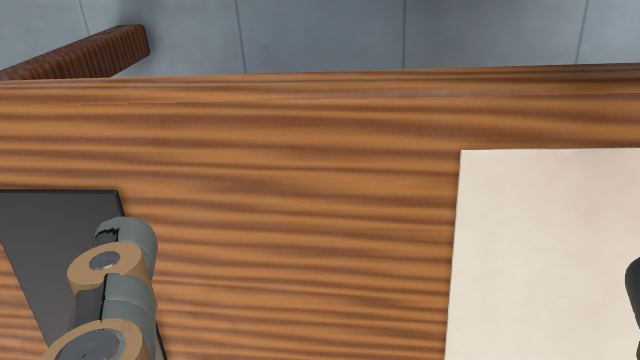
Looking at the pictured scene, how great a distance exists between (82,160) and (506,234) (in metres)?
0.43

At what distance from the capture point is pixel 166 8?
118.3cm

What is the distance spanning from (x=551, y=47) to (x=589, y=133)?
815mm

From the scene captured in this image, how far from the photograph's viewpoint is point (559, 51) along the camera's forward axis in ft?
3.68

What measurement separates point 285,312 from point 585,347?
331 millimetres

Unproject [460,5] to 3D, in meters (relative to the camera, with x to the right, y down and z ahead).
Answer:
(0.321, -0.399, 1.101)

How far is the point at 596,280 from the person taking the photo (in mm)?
481

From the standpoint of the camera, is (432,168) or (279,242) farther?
(279,242)

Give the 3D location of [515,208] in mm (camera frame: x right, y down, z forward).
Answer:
(184, 27, 454)

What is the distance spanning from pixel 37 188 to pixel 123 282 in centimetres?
49.1

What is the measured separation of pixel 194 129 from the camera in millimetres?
458

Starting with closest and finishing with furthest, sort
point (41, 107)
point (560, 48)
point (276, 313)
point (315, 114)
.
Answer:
1. point (315, 114)
2. point (41, 107)
3. point (276, 313)
4. point (560, 48)

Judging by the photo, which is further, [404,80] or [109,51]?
[109,51]

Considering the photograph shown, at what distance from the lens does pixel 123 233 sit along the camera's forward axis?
4.52 inches

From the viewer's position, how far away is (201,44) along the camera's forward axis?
1.22 m

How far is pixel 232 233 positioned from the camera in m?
0.51

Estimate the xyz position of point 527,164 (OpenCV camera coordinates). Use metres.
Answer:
(0.186, -0.014, 0.432)

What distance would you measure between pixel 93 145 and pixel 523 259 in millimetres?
443

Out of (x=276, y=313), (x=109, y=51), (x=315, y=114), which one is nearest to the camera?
(x=315, y=114)

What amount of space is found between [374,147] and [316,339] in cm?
25.7

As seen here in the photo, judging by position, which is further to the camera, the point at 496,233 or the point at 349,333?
the point at 349,333

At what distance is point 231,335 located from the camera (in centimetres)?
58.3

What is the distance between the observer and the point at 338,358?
22.82 inches
